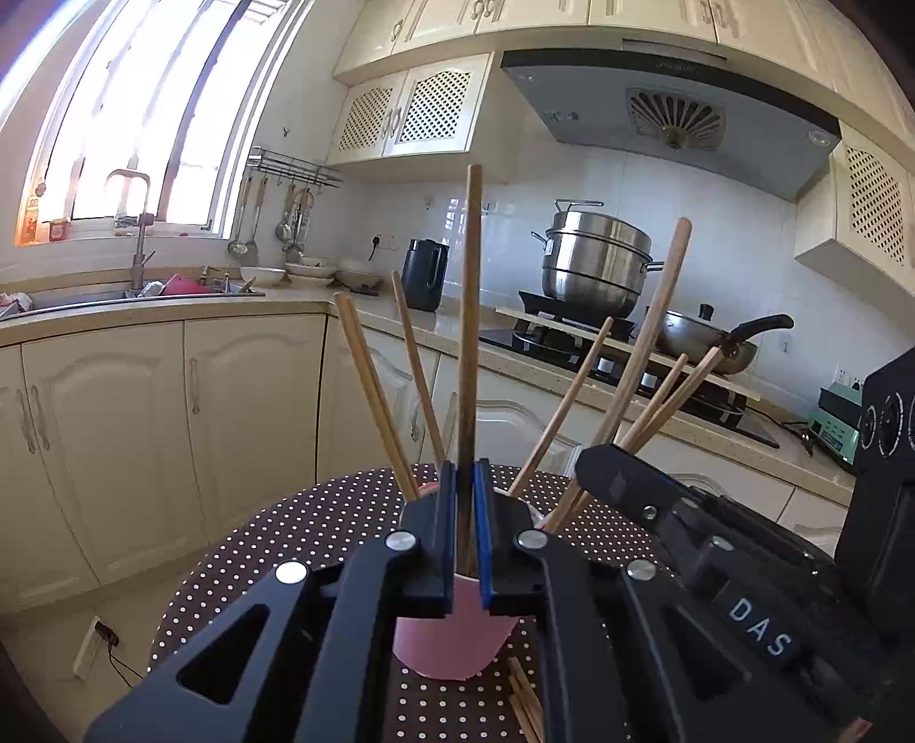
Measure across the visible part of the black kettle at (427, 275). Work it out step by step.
True size ~ 13.9 cm
Endpoints: (402, 271), (444, 278)
Size in the image = sqrt((444 - 402)**2 + (278 - 271)**2) = 43 px
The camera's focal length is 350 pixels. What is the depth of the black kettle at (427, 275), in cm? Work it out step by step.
Distance from the camera = focal length * true size / size in the image = 350 * 13.9 / 43 = 113.1 cm
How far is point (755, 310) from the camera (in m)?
0.83
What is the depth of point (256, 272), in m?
1.04
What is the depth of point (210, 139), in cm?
86.6
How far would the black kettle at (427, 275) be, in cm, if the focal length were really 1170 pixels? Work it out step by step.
Distance from the camera = focal length * true size / size in the image = 1170 * 13.9 / 43 = 378.2 cm
